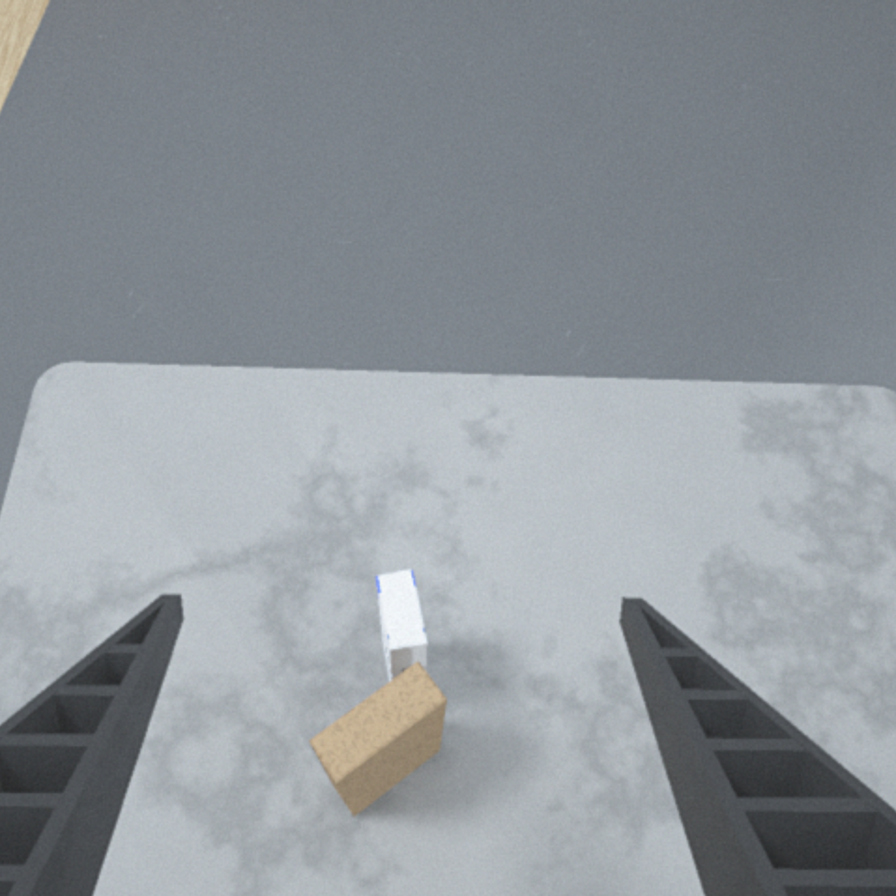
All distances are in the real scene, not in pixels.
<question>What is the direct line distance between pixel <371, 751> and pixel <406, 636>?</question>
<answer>approximately 0.040 m</answer>
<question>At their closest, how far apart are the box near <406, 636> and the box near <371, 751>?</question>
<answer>approximately 0.006 m</answer>
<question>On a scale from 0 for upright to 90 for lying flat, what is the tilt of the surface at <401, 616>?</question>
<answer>approximately 90 degrees</answer>
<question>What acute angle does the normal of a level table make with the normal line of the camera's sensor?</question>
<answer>approximately 28 degrees</answer>
